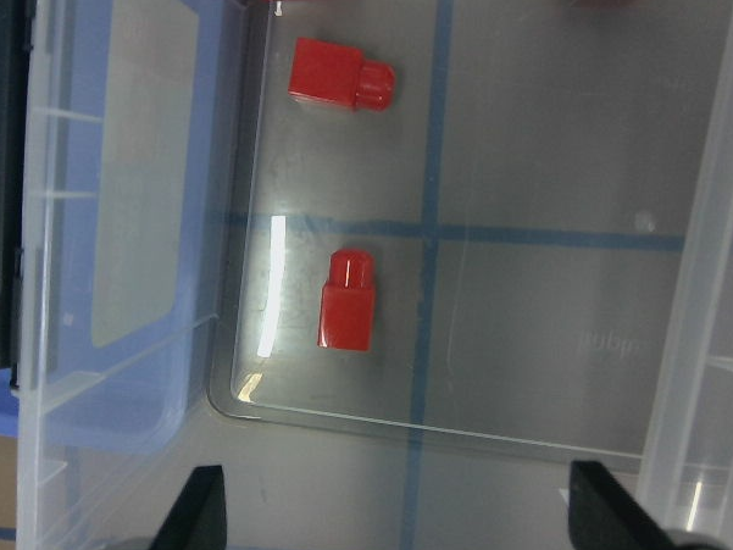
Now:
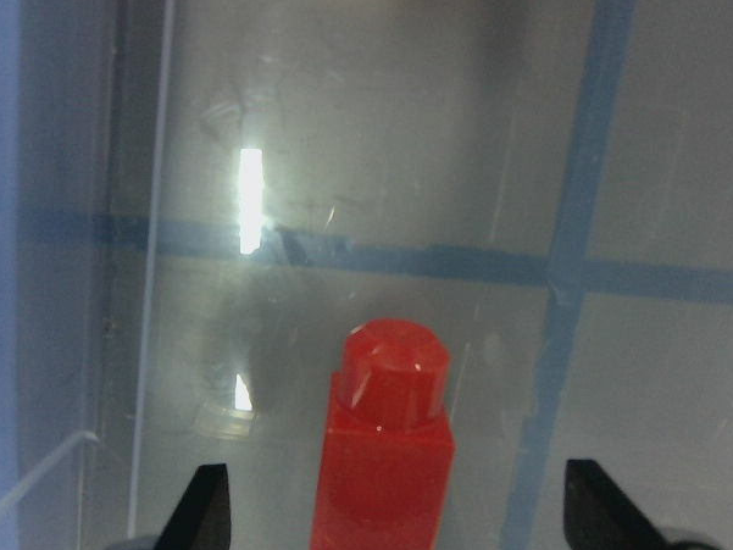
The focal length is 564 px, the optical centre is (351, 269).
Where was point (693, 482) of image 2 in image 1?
[504, 333]
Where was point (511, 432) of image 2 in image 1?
[413, 309]
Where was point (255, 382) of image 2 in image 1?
[292, 287]
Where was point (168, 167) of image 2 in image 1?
[256, 189]
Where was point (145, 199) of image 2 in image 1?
[246, 203]
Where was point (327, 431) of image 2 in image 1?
[323, 289]
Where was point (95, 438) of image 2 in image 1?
[218, 318]
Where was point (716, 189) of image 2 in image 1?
[490, 190]
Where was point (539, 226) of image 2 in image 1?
[415, 209]
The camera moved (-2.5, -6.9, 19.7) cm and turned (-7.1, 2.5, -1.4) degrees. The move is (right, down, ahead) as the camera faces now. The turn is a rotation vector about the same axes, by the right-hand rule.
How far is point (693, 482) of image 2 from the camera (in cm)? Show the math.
In image 1: (504, 333)
Lens distortion: small
Without the rotation = (504, 333) rotated by (7.1, -2.5, 1.4) degrees = (476, 266)
Shift in x = 476 − 693 = -217 px
Pixels from centre = 476 − 351 = 125 px
Depth = (focal length × move right − pixels from centre × move ahead) ÷ shift = (564 × (-2.5) − 125 × 19.7) ÷ (-217) = (-1410 − 2462.5) ÷ (-217) = -3872.5 ÷ (-217) = 17.8 cm
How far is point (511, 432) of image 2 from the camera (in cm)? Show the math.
In image 1: (413, 309)
Lens distortion: small
Without the rotation = (413, 309) rotated by (7.1, -2.5, 1.4) degrees = (388, 240)
Shift in y = 240 − 432 = -192 px
Pixels from centre = 240 − 269 = -29 px
Depth = (focal length × move down − pixels from centre × move ahead) ÷ shift = (564 × (-6.9) − (-29) × 19.7) ÷ (-192) = (-3891.6 − (-571.3)) ÷ (-192) = -3320.3 ÷ (-192) = 17.3 cm
